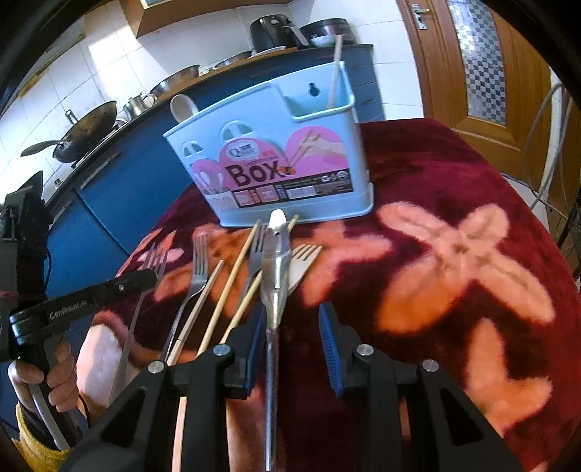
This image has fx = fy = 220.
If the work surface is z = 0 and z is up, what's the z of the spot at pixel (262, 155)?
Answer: 75 millimeters
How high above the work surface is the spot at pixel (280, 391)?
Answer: 0 millimeters
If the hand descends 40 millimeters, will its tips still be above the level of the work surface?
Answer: no
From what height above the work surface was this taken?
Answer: 130 millimeters
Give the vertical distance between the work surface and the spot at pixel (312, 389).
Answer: 0 millimeters
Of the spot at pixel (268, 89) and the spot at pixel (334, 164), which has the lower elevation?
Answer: the spot at pixel (334, 164)
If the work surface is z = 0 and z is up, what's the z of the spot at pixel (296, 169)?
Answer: 54 millimeters
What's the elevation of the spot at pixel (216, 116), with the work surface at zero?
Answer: 123 millimeters
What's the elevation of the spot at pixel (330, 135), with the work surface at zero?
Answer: 78 millimeters
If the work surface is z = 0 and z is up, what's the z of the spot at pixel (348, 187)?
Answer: 26 millimeters
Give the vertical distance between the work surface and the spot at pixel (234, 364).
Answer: 58 millimeters
